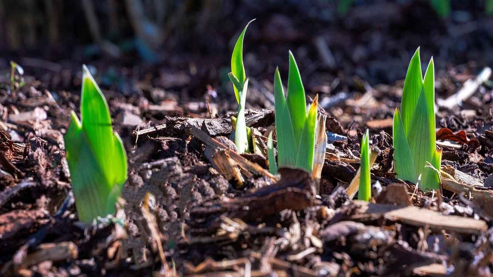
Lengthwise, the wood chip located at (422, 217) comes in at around 8.8 centimetres.
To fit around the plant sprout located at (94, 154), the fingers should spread 3.7 centimetres.
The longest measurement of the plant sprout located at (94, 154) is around 9.4 centimetres.
